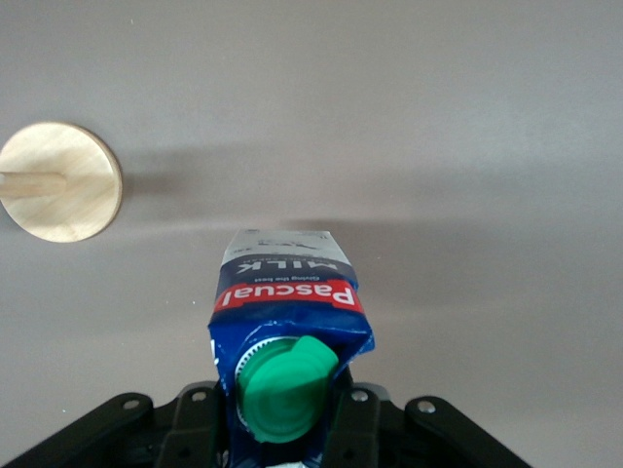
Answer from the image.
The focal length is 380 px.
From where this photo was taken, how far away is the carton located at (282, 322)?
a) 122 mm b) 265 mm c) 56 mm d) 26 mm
a
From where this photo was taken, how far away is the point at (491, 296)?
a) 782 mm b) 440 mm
b
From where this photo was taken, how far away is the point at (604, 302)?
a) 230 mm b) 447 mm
b
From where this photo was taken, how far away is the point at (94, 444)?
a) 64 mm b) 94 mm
b
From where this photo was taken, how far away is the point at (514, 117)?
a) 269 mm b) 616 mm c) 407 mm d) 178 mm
c
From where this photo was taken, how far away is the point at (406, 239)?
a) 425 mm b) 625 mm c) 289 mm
a
